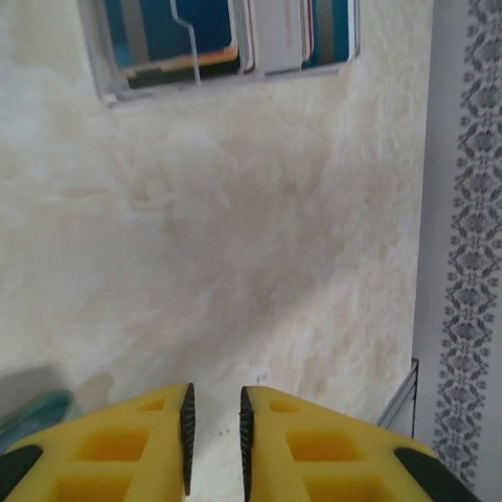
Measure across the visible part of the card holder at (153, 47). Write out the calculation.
Actual span ~ 12.6 cm
Opposite edges: (89, 53), (358, 53)
Apparent span = 358 - 89 = 269 px
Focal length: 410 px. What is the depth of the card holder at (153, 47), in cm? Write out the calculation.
Distance from the camera = focal length * actual span / apparent span = 410 * 12.6 / 269 = 19.2 cm
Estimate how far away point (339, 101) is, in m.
0.374
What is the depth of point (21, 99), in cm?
16.2
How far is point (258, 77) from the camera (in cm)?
18.6
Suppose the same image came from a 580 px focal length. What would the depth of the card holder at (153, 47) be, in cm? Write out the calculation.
Distance from the camera = focal length * actual span / apparent span = 580 * 12.6 / 269 = 27.2 cm
